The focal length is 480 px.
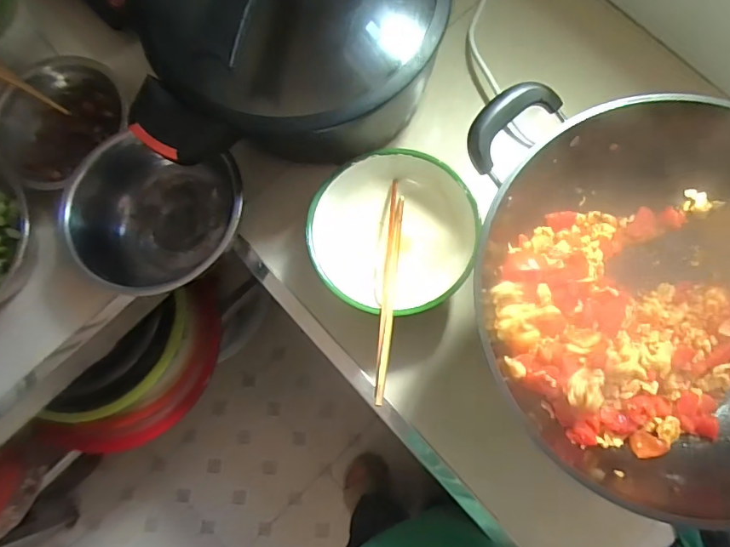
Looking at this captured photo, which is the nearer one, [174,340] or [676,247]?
[676,247]

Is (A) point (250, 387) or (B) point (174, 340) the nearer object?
(B) point (174, 340)

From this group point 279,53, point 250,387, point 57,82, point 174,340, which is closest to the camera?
point 279,53

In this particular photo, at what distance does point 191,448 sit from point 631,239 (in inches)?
45.64

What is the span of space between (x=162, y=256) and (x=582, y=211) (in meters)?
0.524

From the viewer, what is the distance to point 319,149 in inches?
21.76

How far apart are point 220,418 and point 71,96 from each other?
2.880ft

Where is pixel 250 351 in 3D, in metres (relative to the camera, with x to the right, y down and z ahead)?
(-0.293, 0.205, 1.297)

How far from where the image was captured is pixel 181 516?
1.251m

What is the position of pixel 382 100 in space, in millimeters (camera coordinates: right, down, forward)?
(18, -172, 477)

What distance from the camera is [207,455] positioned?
1.276 m

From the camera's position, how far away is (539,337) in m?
0.417

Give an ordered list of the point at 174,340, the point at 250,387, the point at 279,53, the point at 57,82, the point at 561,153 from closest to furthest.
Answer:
the point at 561,153 < the point at 279,53 < the point at 57,82 < the point at 174,340 < the point at 250,387

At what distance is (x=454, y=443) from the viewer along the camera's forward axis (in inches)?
25.61

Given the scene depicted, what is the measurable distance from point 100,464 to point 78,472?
47 mm

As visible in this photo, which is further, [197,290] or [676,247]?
[197,290]

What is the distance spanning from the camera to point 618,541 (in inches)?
19.53

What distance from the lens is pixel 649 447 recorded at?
0.410 m

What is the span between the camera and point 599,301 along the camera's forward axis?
0.419 m

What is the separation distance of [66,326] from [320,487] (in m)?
0.786

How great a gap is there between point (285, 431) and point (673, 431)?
1004 millimetres

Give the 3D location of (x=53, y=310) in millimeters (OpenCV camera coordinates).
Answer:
(-399, 47, 667)

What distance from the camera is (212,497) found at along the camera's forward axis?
125.2 centimetres
